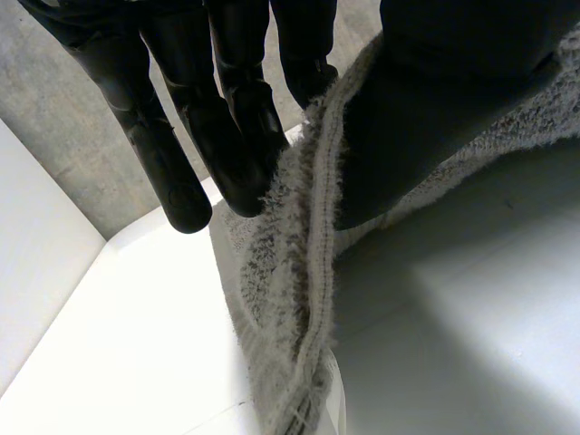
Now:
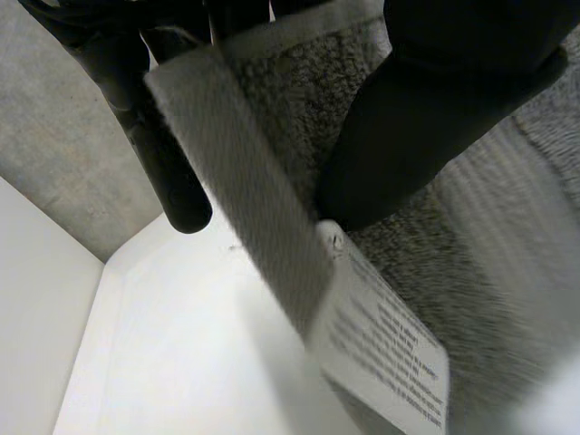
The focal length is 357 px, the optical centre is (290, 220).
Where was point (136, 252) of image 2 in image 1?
[137, 233]
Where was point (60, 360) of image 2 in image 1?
[30, 328]
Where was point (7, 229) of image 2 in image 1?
[10, 189]
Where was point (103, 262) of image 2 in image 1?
[106, 239]
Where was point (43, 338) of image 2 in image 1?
[18, 303]
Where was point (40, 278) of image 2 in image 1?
[32, 243]
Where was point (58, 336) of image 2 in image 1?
[35, 304]
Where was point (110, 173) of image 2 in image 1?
[125, 150]
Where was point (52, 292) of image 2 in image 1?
[41, 258]
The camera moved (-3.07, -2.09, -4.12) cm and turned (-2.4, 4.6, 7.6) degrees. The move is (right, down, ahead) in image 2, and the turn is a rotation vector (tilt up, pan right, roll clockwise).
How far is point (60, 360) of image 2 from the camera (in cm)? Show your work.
In image 1: (30, 328)
Lens distortion: small
Without the rotation = (30, 328) rotated by (2.4, -4.6, -7.6) degrees = (5, 355)
Parallax in x = 5 - 60 = -55 px
Pixels from centre = 5 - 290 = -285 px
Depth = (focal length × move right - pixels from centre × move ahead) / parallax = (357 × (-3.07) - (-285) × (-4.12)) / (-55) = (-1095.99 - 1174.2) / (-55) = -2270.19 / (-55) = 41.3 cm
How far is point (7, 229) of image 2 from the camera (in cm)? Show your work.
In image 1: (10, 189)
Lens distortion: small
Without the rotation = (10, 189) rotated by (2.4, -4.6, -7.6) degrees = (-43, 213)
Parallax in x = -43 - 7 = -50 px
Pixels from centre = -43 - 290 = -333 px
Depth = (focal length × move right - pixels from centre × move ahead) / parallax = (357 × (-3.07) - (-333) × (-4.12)) / (-50) = (-1095.99 - 1371.96) / (-50) = -2467.95 / (-50) = 49.4 cm
